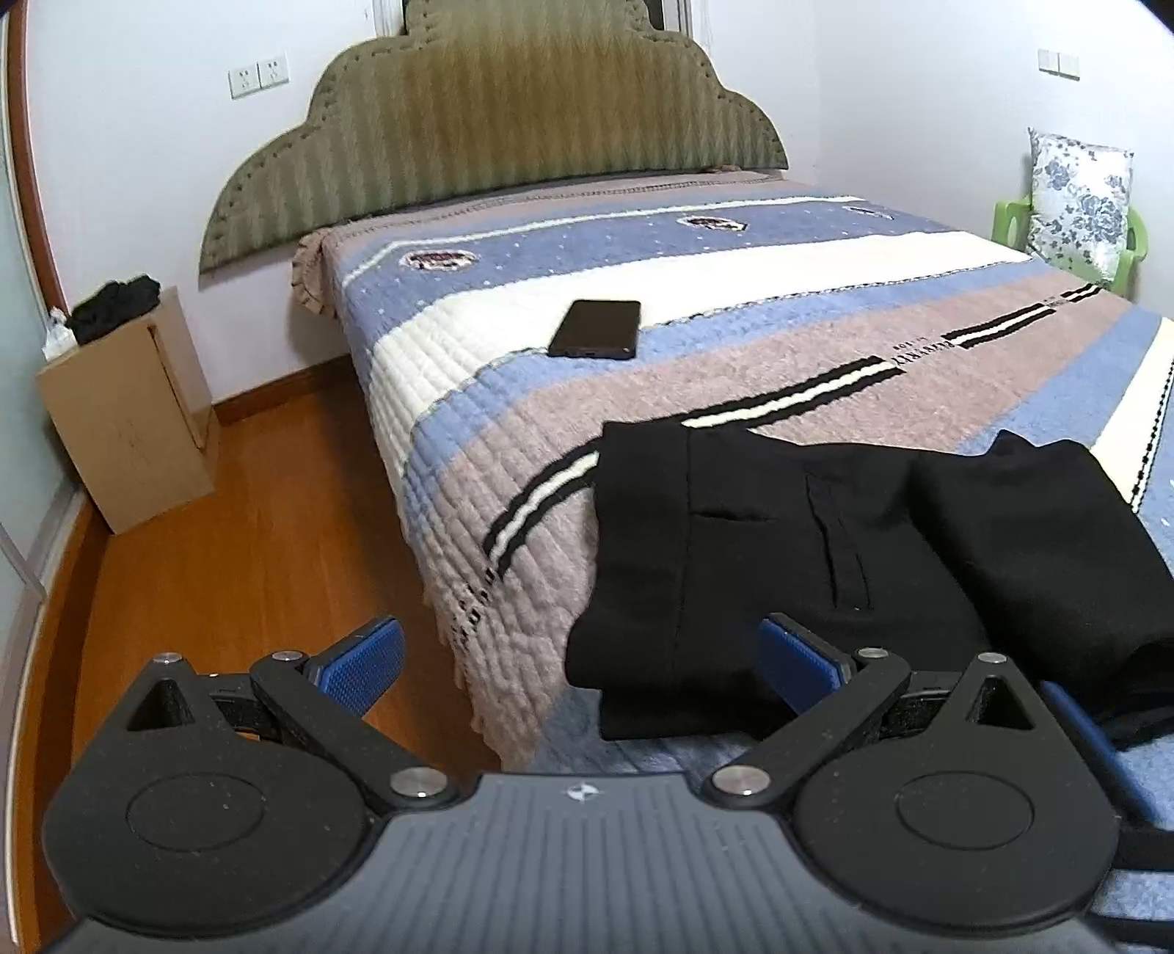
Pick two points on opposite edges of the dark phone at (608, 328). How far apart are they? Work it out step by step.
Physical size ~ 7.5 cm
Edges: (559, 327), (638, 330)
Size in the image = sqrt((638 - 559)**2 + (330 - 327)**2) = 79 px
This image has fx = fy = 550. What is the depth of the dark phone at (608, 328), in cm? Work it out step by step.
Depth = focal length * physical size / size in the image = 550 * 7.5 / 79 = 52.2 cm
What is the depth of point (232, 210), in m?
1.170
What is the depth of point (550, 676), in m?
0.238
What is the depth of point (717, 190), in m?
1.353
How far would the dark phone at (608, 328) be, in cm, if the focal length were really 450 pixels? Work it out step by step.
Depth = focal length * physical size / size in the image = 450 * 7.5 / 79 = 42.7 cm
